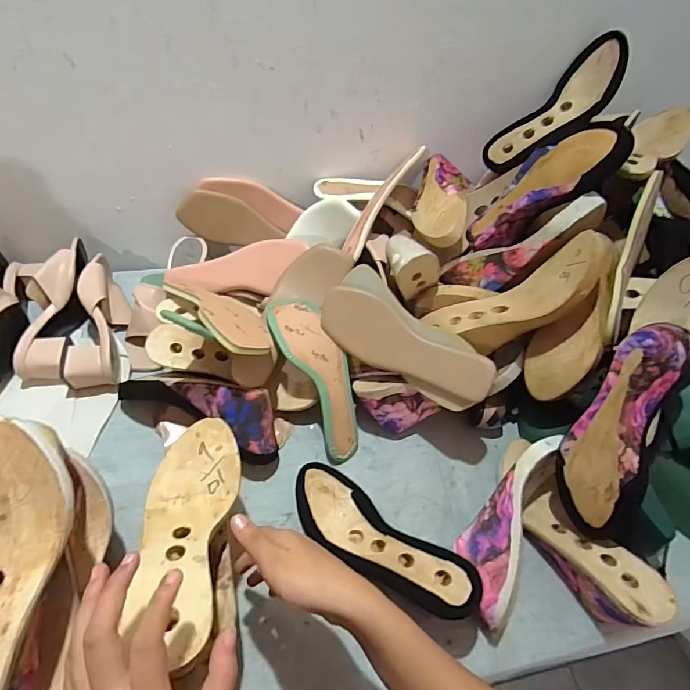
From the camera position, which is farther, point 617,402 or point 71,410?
point 71,410

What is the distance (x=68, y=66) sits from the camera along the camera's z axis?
0.553 metres

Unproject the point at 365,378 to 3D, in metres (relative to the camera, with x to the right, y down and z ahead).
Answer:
(0.028, 0.048, 0.628)

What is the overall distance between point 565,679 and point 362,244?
1.117 meters

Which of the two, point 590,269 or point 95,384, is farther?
point 95,384

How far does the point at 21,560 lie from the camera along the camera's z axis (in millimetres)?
319

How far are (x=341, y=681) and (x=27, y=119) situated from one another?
78.0 centimetres

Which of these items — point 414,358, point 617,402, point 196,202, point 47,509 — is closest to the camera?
point 47,509

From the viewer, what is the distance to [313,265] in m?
0.634

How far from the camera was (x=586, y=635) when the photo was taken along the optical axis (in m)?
0.481

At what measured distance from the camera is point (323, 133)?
0.686 metres

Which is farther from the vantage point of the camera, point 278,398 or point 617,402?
point 278,398

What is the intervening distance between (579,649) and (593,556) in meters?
0.096

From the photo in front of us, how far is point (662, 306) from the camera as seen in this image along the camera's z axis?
53.7cm

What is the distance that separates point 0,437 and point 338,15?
60.8cm

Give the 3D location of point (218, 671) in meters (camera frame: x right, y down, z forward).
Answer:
(-0.076, 0.197, 0.267)

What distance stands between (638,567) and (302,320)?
473mm

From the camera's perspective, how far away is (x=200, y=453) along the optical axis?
463mm

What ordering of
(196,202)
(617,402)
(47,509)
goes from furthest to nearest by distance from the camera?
(196,202)
(617,402)
(47,509)

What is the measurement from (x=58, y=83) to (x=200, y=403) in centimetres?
44.8

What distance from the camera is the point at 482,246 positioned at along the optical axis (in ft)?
2.102

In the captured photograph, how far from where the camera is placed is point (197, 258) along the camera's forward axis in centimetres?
72.9

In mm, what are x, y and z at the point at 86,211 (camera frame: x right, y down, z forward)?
(-413, -214, 705)
